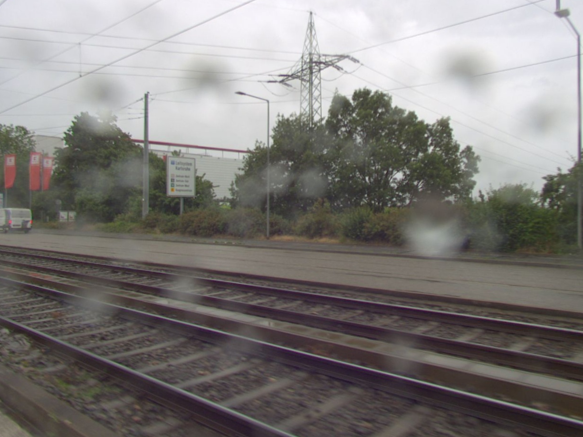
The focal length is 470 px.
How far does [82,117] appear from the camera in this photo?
193ft

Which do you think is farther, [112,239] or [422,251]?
[112,239]

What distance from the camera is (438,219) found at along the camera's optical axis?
71.9 feet

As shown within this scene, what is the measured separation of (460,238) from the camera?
21.2 m

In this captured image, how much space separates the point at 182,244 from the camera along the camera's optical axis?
2973 cm

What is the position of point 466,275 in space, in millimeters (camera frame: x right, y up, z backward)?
(4796, -1506, -12960)

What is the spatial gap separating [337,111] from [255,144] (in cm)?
843

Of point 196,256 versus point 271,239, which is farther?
point 271,239

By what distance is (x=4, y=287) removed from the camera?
1096 cm

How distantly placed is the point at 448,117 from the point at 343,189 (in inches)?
389

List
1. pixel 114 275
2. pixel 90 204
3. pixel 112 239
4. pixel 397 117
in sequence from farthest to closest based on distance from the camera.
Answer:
pixel 90 204 > pixel 112 239 > pixel 397 117 > pixel 114 275

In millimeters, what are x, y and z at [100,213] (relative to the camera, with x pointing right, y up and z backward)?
(-18720, 480, -46515)

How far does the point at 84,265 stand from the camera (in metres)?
15.1

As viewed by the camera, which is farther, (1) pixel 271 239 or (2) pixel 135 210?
(2) pixel 135 210

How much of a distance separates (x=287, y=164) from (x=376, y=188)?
11996 mm

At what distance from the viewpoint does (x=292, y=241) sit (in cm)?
2811

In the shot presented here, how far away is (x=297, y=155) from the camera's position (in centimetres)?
3482

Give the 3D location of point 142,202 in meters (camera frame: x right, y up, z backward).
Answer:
(-13.31, 1.41, -42.59)

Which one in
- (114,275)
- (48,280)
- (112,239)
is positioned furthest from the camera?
(112,239)

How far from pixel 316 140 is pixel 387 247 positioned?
16.8 m

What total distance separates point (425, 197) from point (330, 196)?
8.13 m

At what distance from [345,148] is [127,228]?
67.5ft

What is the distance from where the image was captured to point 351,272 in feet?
43.3
